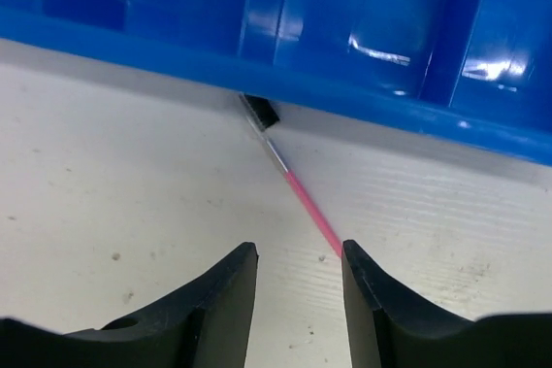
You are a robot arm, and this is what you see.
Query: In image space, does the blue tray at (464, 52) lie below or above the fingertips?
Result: above
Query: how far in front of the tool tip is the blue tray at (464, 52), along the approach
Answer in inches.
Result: 2.2
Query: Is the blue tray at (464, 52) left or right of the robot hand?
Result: right
